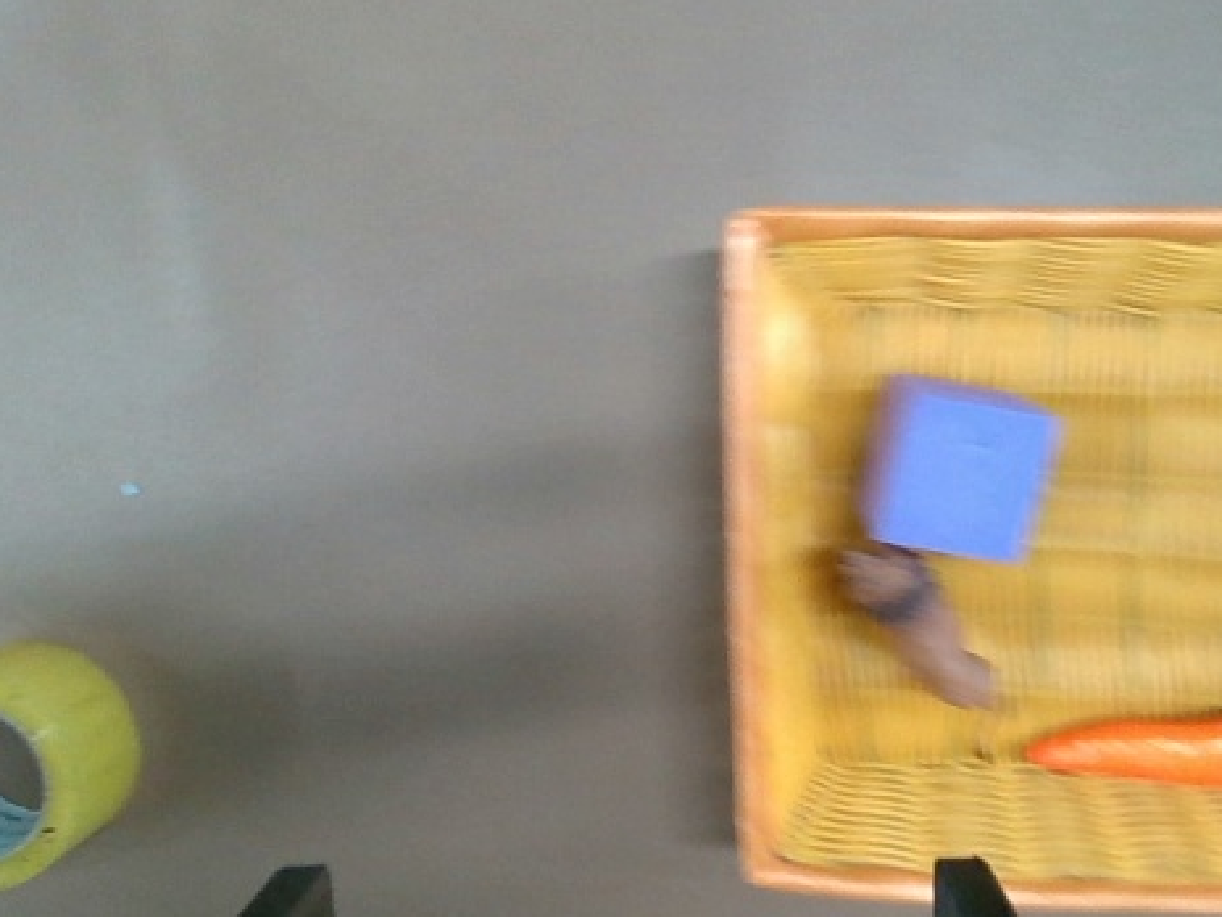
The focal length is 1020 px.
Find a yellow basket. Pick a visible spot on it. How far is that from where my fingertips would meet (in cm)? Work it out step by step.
Where the fingertips would meet: at (639, 876), depth ≈ 16.4 cm
Yellow basket: at (1212, 354), depth ≈ 44.8 cm
Ahead = object depth - fingertip depth = 44.8 - 16.4 = 28.4 cm
Right of the fingertips ≈ 23.4 cm
Down from the fingertips ≈ -12.6 cm
Distance = √(ahead² + right² + down²) = √(28.4² + 23.4² + (-12.6)²) = 38.9 cm
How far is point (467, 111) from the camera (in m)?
0.46
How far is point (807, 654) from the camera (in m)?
0.46
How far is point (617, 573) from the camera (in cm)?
48.2
